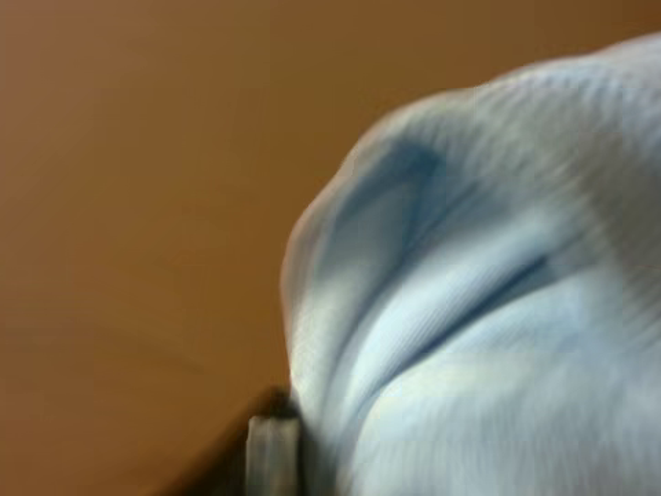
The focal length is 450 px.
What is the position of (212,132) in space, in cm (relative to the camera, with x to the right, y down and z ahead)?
(-9.5, -9.4, 36.9)

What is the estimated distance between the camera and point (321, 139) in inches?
14.46

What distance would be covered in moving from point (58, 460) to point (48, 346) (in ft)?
0.663

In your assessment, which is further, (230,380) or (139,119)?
(230,380)

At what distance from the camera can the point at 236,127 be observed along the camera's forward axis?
1.213ft

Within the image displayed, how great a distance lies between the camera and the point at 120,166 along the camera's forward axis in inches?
14.50

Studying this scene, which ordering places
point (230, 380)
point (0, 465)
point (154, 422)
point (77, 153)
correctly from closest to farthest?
point (77, 153) → point (230, 380) → point (154, 422) → point (0, 465)

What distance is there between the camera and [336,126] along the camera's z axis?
36.7 cm

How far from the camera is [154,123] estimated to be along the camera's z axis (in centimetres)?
36.8

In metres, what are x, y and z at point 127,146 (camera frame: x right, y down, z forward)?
(-0.164, -0.082, 0.368)

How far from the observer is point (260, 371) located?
1.300ft

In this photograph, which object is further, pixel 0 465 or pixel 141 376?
pixel 0 465

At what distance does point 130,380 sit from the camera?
0.423 meters

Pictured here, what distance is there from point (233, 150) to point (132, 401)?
0.860ft

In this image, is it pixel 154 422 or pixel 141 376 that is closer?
pixel 141 376

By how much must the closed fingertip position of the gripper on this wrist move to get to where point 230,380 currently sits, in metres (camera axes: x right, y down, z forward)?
(-0.094, 0.085, 0.313)

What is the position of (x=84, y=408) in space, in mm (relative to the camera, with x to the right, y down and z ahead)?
(-242, 158, 451)

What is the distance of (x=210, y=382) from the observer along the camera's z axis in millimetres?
413

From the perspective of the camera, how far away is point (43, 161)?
14.46 inches

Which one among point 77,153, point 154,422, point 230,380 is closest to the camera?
point 77,153

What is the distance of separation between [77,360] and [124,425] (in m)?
0.091

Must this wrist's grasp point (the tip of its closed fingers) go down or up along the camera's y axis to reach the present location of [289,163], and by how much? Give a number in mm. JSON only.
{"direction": "up", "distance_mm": 104}

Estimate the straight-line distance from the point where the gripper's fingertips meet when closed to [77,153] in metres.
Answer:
0.360

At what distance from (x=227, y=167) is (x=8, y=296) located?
0.712ft

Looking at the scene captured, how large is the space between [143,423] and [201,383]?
9.5 centimetres

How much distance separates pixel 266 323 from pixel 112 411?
0.663 ft
